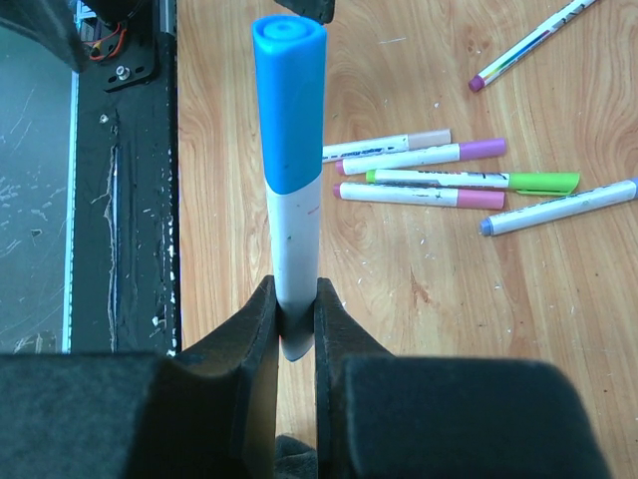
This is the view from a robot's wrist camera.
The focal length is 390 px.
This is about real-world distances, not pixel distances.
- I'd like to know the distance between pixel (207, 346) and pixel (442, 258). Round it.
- 23 cm.
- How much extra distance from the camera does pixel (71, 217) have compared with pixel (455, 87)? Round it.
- 10 cm.
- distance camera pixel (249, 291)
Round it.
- 32 cm.
